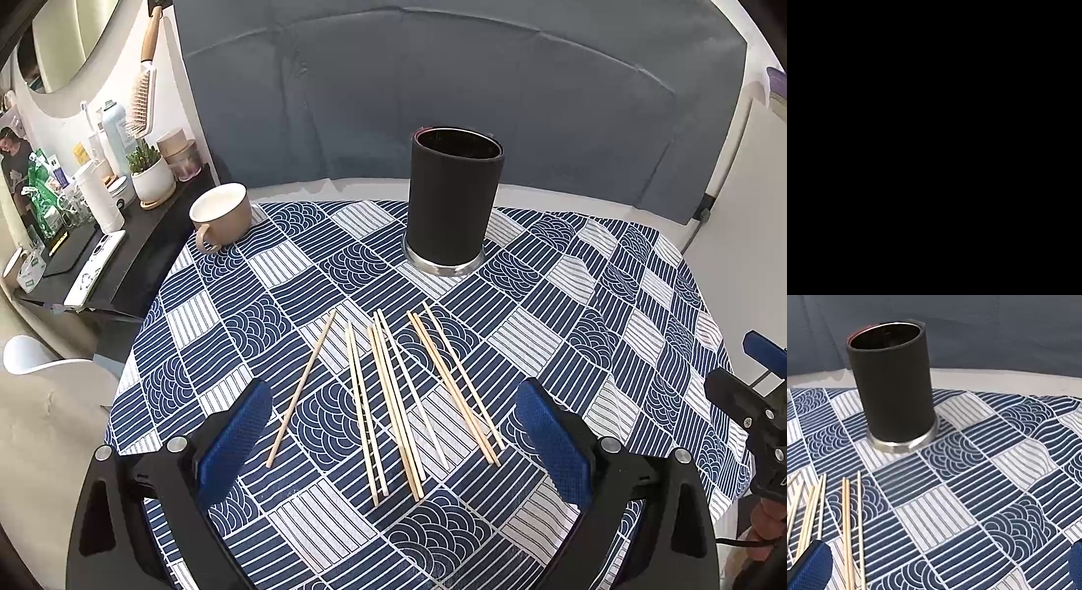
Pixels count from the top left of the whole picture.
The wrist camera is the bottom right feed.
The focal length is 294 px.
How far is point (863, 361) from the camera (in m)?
0.333
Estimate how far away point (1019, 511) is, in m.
0.343
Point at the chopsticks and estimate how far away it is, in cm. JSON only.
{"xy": [848, 539], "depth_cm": 33.0}
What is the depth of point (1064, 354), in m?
0.489
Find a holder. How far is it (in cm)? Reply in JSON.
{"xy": [895, 389], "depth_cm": 36.2}
